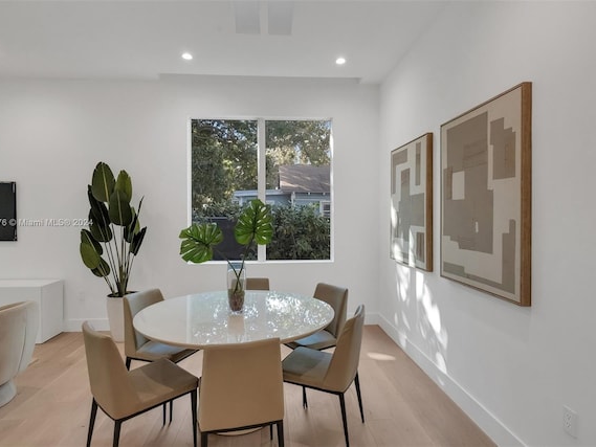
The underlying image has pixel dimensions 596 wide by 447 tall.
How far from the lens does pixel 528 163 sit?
5.90ft

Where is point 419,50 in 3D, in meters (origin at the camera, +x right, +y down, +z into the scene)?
(1.08, -1.53, 3.14)

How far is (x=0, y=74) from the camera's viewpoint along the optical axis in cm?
394

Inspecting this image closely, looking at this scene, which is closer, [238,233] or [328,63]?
[238,233]

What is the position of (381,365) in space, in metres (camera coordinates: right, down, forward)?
(0.76, 1.29, 3.21)

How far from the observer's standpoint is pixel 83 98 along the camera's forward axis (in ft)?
13.4

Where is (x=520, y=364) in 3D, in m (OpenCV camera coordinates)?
(1.20, 0.76, 1.92)

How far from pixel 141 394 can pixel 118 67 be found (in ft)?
11.1

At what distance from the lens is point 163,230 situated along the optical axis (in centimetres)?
415

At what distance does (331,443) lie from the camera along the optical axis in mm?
2078

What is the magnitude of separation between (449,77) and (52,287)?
442cm

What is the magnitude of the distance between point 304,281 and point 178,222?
1.66 metres

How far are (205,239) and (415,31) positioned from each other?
2.48 metres

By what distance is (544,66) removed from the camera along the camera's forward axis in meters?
1.73

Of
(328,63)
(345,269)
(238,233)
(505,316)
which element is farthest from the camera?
(345,269)

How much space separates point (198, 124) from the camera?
4.34 meters

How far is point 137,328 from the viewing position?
190 cm

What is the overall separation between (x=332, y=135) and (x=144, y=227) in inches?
97.3

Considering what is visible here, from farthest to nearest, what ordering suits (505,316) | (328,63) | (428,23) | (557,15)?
(328,63), (428,23), (505,316), (557,15)

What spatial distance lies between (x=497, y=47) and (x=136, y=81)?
12.2 feet

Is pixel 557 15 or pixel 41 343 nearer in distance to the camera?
pixel 557 15

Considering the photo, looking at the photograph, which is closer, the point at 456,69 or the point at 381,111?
the point at 456,69

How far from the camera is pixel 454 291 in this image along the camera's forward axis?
8.42 feet
